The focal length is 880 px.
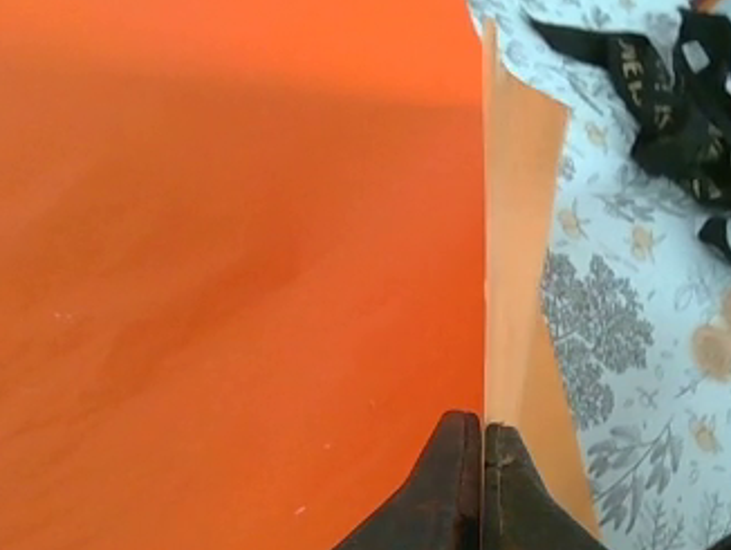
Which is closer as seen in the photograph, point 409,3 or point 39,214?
point 39,214

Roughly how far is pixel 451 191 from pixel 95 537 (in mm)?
202

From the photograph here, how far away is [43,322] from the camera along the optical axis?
10.84 inches

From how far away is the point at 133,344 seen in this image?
0.283m

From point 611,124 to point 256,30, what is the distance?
20.0 centimetres

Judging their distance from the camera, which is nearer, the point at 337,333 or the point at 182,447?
the point at 182,447

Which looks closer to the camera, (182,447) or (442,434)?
(442,434)

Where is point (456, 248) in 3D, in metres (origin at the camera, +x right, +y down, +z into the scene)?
(0.038, -0.011, 0.364)

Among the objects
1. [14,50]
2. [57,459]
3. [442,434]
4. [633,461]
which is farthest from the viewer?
[633,461]

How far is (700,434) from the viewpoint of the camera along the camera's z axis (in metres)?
0.385

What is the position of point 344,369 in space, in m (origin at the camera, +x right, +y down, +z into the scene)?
(-0.007, 0.033, 0.311)

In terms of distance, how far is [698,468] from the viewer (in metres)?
0.374

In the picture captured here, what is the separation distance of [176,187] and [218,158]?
0.073 feet

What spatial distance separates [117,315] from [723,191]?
325 millimetres

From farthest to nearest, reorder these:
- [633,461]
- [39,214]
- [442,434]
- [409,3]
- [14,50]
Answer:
[409,3], [633,461], [14,50], [39,214], [442,434]

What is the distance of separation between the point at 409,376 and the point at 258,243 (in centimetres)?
7.2

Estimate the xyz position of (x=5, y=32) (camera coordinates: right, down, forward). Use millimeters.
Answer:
(-120, -81, 317)

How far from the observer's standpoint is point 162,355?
28.6 centimetres

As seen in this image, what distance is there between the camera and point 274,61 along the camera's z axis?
36.8cm

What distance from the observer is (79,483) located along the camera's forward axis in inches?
10.08

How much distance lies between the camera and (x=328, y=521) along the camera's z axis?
0.919 feet

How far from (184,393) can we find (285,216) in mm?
82

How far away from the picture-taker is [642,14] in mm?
537
